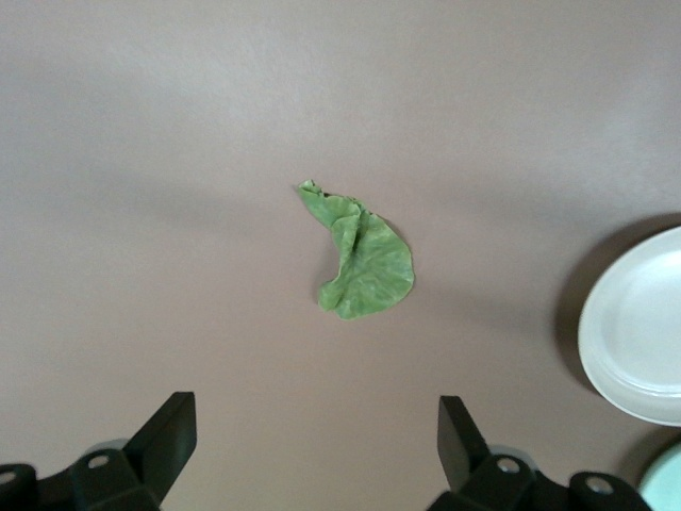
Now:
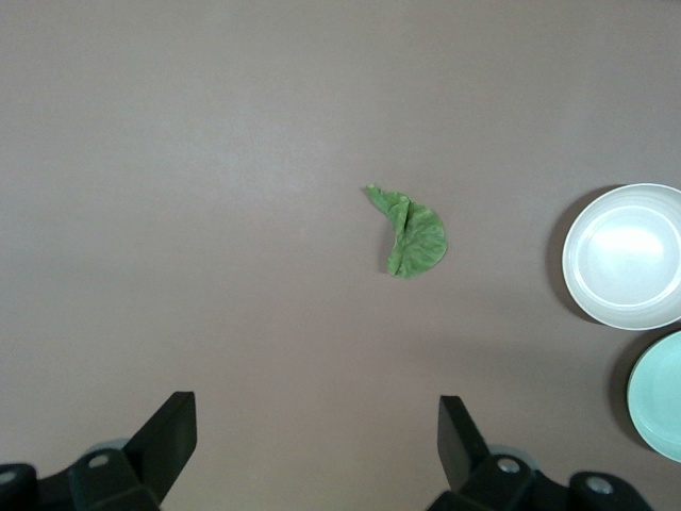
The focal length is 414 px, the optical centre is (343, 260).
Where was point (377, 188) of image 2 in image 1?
[315, 189]
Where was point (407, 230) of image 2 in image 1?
[356, 255]
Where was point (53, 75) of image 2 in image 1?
out of view
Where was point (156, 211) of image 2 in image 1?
[4, 193]
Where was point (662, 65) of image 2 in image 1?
out of view
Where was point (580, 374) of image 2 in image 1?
[577, 459]
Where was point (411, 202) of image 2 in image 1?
[364, 213]
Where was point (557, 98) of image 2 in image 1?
[620, 61]
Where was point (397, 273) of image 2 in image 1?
[335, 310]
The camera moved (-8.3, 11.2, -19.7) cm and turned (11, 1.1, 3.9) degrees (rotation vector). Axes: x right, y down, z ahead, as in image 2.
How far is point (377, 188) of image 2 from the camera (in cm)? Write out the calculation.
Same point in image 1: (315, 189)
Lens distortion: small
With the camera's turn undone = (315, 189) rotated by (-11, -1.1, -3.9) degrees = (305, 271)
Disparity in y = 271 - 188 = 83 px
Pixels from centre = 271 - 260 = 11 px
Depth = (focal length * move down - pixels from centre * move ahead) / disparity = (414 * 11.2 - 11 * (-19.7)) / 83 = (4636.8 - (-216.7)) / 83 = 4853.5 / 83 = 58.5 cm
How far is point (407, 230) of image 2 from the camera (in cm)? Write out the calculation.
Same point in image 1: (356, 255)
Lens distortion: small
With the camera's turn undone = (356, 255) rotated by (-11, -1.1, -3.9) degrees = (351, 335)
Disparity in y = 335 - 230 = 105 px
Pixels from centre = 335 - 260 = 75 px
Depth = (focal length * move down - pixels from centre * move ahead) / disparity = (414 * 11.2 - 75 * (-19.7)) / 105 = (4636.8 - (-1477.5)) / 105 = 6114.3 / 105 = 58.2 cm
